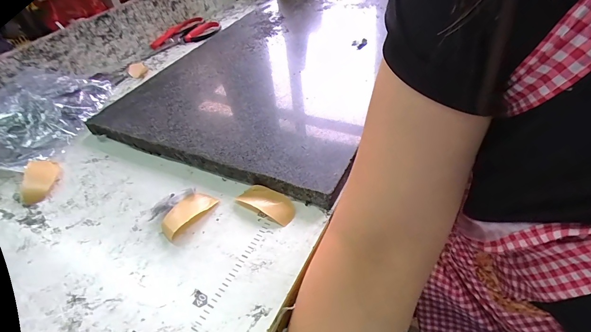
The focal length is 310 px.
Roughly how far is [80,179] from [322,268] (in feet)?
1.091

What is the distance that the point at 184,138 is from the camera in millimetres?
395

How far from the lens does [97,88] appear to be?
0.507 meters

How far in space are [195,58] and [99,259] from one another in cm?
39.4

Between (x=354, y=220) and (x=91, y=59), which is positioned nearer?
(x=354, y=220)

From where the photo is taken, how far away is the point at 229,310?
0.835 feet

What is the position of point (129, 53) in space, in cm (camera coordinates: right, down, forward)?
(-35.3, -24.1, 65.4)

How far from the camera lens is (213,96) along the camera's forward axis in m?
0.464

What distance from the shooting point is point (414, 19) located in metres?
0.195

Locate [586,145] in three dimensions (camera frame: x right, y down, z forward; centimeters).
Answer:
(15.1, -1.1, 16.0)

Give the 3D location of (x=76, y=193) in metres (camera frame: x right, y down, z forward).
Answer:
(-0.266, 0.033, 0.372)

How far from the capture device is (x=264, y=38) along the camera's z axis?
60.6 cm

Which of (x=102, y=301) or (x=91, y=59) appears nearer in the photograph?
(x=102, y=301)

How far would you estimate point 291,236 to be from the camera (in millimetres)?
300

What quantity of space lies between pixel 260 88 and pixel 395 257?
329mm

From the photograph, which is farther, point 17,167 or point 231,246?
point 17,167

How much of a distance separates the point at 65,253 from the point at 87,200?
70mm

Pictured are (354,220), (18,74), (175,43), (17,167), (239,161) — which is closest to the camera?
(354,220)

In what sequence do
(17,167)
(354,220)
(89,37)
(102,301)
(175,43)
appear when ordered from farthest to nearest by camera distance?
(175,43)
(89,37)
(17,167)
(102,301)
(354,220)

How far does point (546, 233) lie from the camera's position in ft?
0.644

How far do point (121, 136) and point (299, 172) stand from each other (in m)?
0.262

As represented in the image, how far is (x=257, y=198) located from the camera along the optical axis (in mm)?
333

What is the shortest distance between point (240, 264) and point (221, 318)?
0.047 meters
